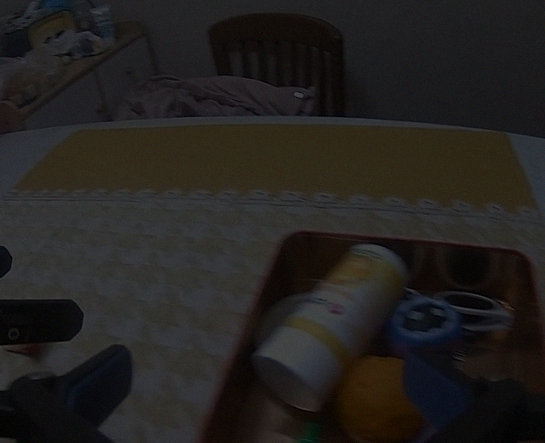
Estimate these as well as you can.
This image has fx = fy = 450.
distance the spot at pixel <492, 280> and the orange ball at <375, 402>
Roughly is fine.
6 in.
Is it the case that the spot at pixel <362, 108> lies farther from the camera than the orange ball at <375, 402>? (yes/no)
Yes.
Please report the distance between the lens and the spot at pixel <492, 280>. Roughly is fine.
12 in.
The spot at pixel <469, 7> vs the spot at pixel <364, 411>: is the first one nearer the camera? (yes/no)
No.
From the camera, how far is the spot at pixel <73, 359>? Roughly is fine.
13 in.
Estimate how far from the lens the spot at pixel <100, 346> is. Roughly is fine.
13 in.
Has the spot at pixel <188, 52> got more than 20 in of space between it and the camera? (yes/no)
Yes.
